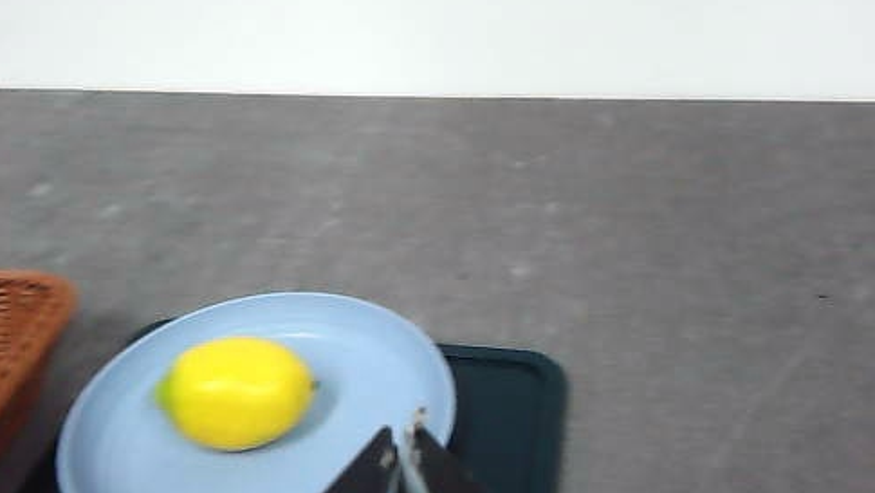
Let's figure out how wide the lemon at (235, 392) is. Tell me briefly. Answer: A grasp on the lemon at (235, 392) requires a jaw opening of about 0.066 m.
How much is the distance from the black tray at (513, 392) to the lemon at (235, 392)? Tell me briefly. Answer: The straight-line distance between the black tray at (513, 392) and the lemon at (235, 392) is 0.156 m.
